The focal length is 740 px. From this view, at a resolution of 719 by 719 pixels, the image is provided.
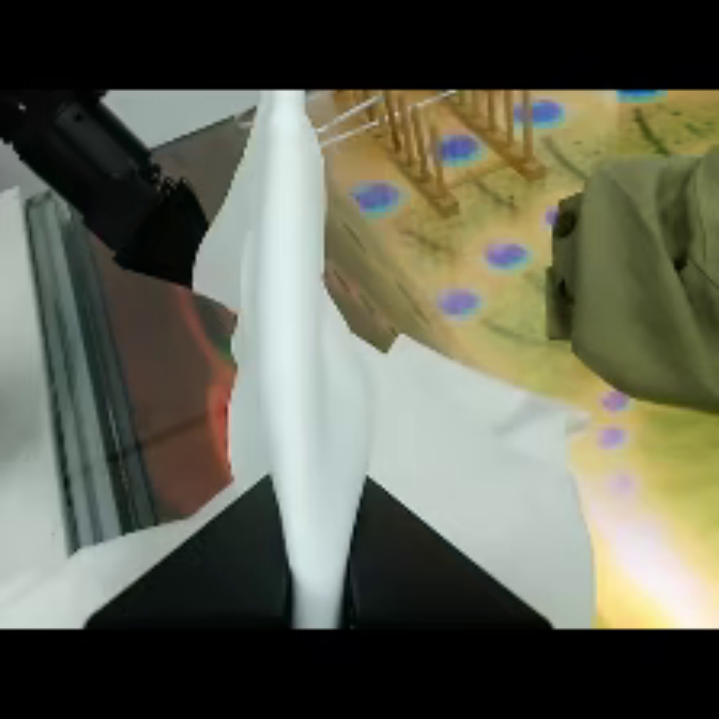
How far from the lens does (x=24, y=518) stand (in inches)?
25.86

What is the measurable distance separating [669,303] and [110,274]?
646 mm

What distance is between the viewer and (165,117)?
1136 mm

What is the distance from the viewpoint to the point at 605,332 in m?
0.564

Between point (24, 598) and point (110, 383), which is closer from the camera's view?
point (24, 598)

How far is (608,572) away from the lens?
474 mm

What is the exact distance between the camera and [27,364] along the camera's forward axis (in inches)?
32.11

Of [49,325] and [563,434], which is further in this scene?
[49,325]

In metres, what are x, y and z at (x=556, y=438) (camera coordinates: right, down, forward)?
(0.182, 0.030, 0.549)

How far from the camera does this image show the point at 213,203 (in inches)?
38.40

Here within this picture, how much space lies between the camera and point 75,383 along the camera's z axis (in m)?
0.785

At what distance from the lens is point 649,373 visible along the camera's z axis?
544 mm

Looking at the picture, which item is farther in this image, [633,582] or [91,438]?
[91,438]

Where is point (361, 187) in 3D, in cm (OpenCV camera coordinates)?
(5.7, -24.8, 86.7)

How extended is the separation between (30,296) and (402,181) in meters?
0.473

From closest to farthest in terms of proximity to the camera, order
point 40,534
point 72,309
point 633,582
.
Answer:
point 633,582
point 40,534
point 72,309

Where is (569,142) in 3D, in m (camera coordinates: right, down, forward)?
(0.287, -0.284, 0.821)

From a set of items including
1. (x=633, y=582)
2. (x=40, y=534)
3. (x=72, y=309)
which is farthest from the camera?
(x=72, y=309)

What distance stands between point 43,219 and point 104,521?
1.929 ft

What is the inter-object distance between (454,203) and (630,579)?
1.522 ft

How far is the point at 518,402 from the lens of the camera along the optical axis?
57.8 cm

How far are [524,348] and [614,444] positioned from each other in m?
0.123

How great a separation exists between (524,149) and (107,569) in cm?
63.1
